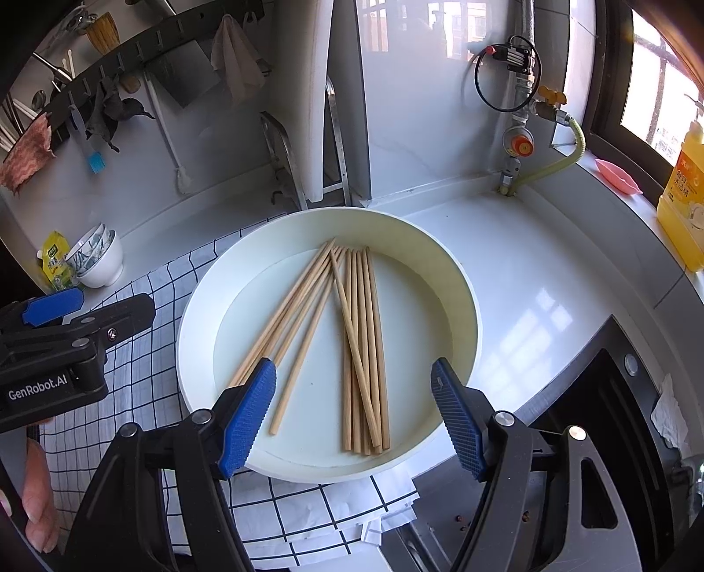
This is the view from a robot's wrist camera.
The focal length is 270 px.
For this image, determine the depth of pixel [208, 179]. ~47.0 cm.
what is distance of pixel [456, 302] to the camera ~25.6 cm.
Identify the one closer to the camera: pixel [369, 312] or pixel [312, 517]. Pixel [312, 517].
